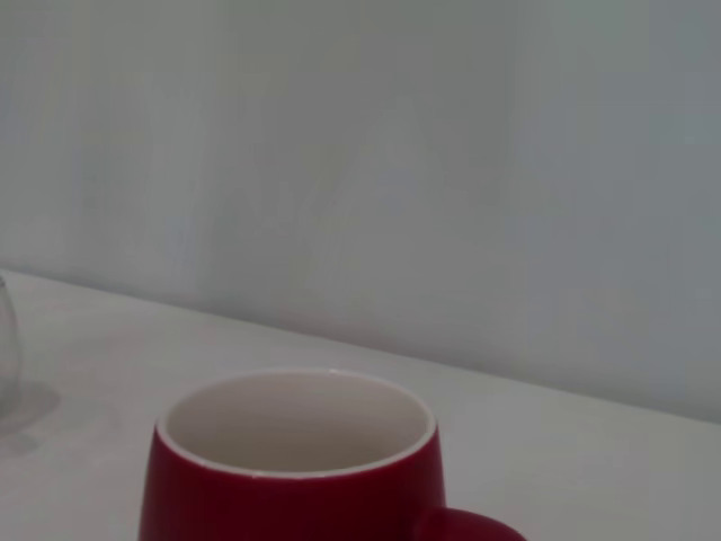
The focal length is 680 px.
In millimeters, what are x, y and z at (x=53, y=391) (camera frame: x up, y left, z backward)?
(-80, 209, -458)

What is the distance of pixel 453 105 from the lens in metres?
0.505

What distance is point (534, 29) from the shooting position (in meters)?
0.470

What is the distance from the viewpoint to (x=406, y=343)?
0.564m

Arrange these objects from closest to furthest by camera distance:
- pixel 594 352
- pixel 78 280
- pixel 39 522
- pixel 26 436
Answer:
1. pixel 39 522
2. pixel 26 436
3. pixel 594 352
4. pixel 78 280

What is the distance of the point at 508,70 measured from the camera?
483 mm

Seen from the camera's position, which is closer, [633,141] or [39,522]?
[39,522]

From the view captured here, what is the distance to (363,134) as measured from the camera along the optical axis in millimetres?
540

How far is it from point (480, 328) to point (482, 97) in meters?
0.175

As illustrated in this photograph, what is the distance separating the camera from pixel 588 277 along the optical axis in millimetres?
493

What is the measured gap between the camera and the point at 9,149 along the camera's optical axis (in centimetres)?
72.0

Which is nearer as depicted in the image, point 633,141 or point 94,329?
point 633,141

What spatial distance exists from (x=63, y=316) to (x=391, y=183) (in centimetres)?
32.4

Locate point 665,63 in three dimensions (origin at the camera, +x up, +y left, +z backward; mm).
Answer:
(134, -191, -443)

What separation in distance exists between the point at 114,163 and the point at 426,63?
331 mm

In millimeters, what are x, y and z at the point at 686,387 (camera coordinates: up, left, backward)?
(-81, -223, -482)

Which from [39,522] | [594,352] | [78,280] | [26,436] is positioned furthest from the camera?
[78,280]

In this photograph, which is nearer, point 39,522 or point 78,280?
point 39,522

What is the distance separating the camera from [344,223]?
565 millimetres

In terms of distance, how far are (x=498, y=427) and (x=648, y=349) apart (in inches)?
5.09

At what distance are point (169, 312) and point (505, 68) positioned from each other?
373 mm

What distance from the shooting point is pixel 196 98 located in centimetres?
60.5

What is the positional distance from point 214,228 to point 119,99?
0.153 m
